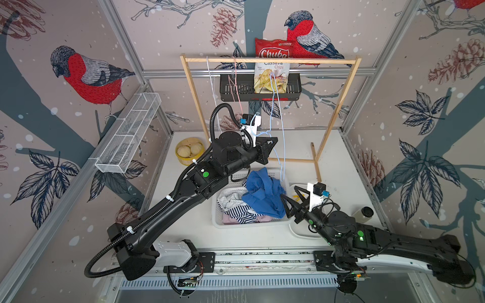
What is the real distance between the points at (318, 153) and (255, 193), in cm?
43.5
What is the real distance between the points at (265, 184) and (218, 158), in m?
0.40
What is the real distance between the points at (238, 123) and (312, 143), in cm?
75.6
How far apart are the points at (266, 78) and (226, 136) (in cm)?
55.5
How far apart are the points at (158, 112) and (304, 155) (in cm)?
92.1
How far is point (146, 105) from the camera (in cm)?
92.8
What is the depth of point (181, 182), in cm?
44.9
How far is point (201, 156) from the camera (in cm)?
49.9
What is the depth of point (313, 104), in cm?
117.9
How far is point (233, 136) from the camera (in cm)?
45.6
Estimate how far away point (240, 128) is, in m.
0.50
